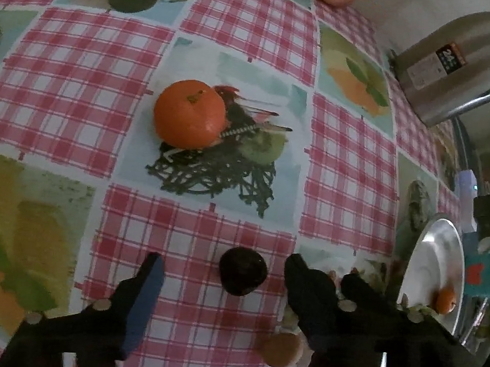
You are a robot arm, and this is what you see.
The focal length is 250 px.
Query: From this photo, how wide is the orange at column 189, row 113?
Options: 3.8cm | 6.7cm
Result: 3.8cm
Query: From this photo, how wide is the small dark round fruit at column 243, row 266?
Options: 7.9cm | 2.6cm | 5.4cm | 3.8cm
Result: 2.6cm
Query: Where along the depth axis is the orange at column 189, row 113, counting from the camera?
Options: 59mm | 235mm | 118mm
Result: 118mm
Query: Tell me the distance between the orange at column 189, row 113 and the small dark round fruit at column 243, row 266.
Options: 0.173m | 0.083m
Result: 0.083m
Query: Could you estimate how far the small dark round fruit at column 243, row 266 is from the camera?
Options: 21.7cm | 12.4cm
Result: 12.4cm
